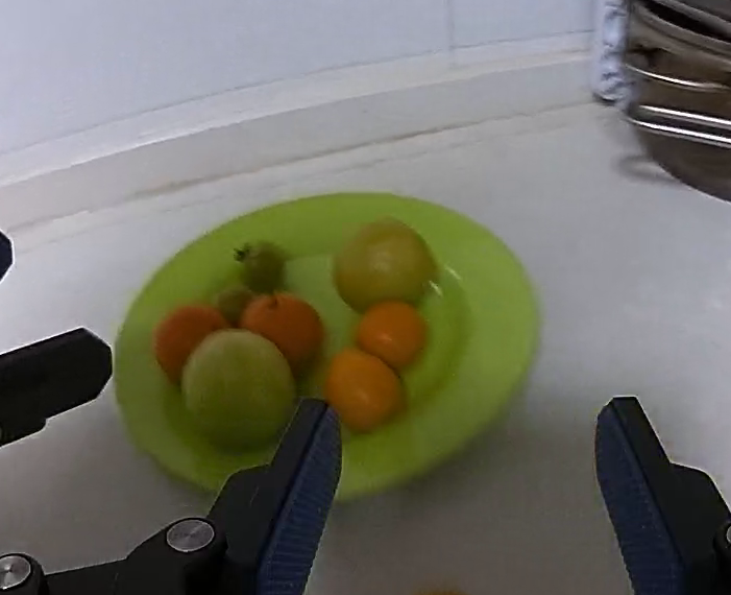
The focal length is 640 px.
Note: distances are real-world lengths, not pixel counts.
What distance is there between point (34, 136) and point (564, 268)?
39.8 cm

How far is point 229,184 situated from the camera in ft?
1.573

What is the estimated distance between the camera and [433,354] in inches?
12.28

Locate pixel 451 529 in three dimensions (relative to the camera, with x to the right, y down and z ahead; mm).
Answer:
(32, 94, 247)

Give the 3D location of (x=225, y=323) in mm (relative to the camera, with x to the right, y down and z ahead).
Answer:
(-69, 13, 312)

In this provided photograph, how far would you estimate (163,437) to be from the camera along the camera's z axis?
0.280 meters

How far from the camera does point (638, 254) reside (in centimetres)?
35.7

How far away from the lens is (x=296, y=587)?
0.278 feet

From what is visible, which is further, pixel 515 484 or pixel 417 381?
pixel 417 381

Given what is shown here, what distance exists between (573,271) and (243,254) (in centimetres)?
18.7

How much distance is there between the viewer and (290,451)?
0.104 metres

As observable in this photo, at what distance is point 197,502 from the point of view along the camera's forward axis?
271 mm

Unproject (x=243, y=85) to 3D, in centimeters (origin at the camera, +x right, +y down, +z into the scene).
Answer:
(-9.5, -15.6, 46.1)

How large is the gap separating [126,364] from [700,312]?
0.997 feet

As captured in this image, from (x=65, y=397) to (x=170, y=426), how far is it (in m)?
0.157

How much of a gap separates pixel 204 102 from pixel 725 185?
379 mm

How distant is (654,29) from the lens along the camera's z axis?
1.180 ft

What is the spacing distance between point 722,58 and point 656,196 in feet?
0.355

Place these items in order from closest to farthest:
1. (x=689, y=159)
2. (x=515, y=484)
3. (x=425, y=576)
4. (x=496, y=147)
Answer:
1. (x=425, y=576)
2. (x=515, y=484)
3. (x=689, y=159)
4. (x=496, y=147)

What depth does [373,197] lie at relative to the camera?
0.400 meters

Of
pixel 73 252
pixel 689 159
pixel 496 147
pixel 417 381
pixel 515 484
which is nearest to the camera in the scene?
pixel 515 484

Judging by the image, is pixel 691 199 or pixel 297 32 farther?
pixel 297 32

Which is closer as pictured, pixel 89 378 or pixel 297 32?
pixel 89 378
